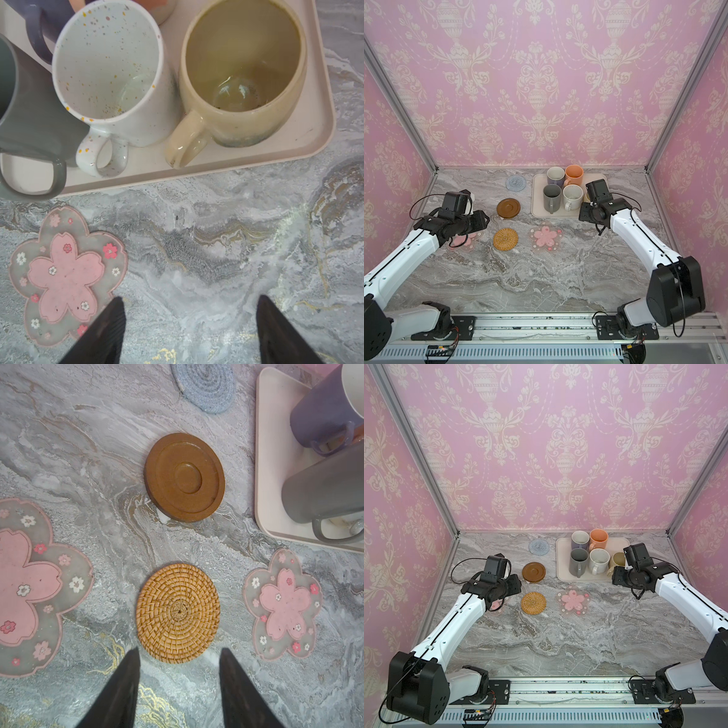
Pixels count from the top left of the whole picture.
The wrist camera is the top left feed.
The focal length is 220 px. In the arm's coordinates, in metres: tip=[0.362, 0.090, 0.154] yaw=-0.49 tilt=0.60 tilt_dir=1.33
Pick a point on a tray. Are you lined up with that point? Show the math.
Tray: at (311, 139)
Going straight down, the gripper lands at: (208, 250)
Gap right in the image: about 0.108 m
Gap up in the image: about 0.108 m
Image right, in the arm's axes = (cos(yaw), sin(yaw)) = (cos(-0.49), sin(-0.49)) = (0.882, -0.471)
Image up, in the arm's axes = (-sin(yaw), cos(yaw)) = (0.471, 0.882)
Move = gap right * image right + gap up * image up = 0.108 * (0.882, -0.471) + 0.108 * (0.471, 0.882) = (0.146, 0.044) m
Target = tip + move = (0.362, 0.090) + (0.146, 0.044) = (0.508, 0.134) m
Distance to move = sqrt(0.146^2 + 0.044^2) = 0.152 m
Lined up (within 0.02 m)? 0.152 >= 0.02, so no
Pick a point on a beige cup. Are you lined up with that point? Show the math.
Beige cup: at (242, 72)
Going straight down, the gripper lands at: (208, 250)
Gap right in the image: about 0.039 m
Gap up in the image: about 0.173 m
Image right, in the arm's axes = (cos(yaw), sin(yaw)) = (cos(-0.49), sin(-0.49)) = (0.882, -0.471)
Image up, in the arm's axes = (-sin(yaw), cos(yaw)) = (0.471, 0.882)
Move = gap right * image right + gap up * image up = 0.039 * (0.882, -0.471) + 0.173 * (0.471, 0.882) = (0.116, 0.134) m
Target = tip + move = (0.362, 0.090) + (0.116, 0.134) = (0.478, 0.224) m
Distance to move = sqrt(0.116^2 + 0.134^2) = 0.177 m
Lined up (within 0.02 m)? 0.177 >= 0.02, so no
